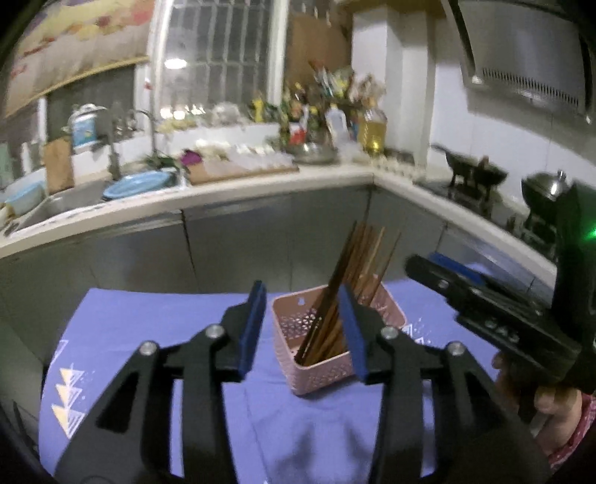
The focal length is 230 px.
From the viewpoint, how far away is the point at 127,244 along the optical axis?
54.5 cm

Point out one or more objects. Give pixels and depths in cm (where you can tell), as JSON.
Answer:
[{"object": "purple-blue cloth", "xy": [156, 327], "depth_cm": 32.5}, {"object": "chopping board", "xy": [238, 172], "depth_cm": 73.8}, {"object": "blue basin", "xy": [138, 184], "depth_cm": 65.7}, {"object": "pink perforated basket", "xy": [316, 376], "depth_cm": 23.4}, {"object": "sink", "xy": [70, 199]}]

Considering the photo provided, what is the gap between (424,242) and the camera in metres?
0.774

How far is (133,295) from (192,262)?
31.8 centimetres

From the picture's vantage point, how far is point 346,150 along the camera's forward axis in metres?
1.026

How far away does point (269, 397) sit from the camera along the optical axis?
0.846 feet

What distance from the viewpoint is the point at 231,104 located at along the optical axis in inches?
39.69

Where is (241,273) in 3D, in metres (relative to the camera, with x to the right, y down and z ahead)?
(-0.218, 0.136, 0.812)

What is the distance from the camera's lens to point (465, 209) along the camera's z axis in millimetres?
641

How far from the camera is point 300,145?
3.424ft

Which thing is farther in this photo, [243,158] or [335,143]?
[335,143]

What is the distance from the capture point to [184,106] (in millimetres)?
1015

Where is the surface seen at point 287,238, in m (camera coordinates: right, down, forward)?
(-0.054, 0.010, 0.848)

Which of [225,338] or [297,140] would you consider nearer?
[225,338]

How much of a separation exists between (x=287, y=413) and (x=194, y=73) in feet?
4.845

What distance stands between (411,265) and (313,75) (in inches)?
51.93

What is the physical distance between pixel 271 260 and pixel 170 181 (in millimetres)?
471

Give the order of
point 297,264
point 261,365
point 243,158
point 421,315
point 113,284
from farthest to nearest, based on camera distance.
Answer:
point 297,264 → point 243,158 → point 113,284 → point 421,315 → point 261,365
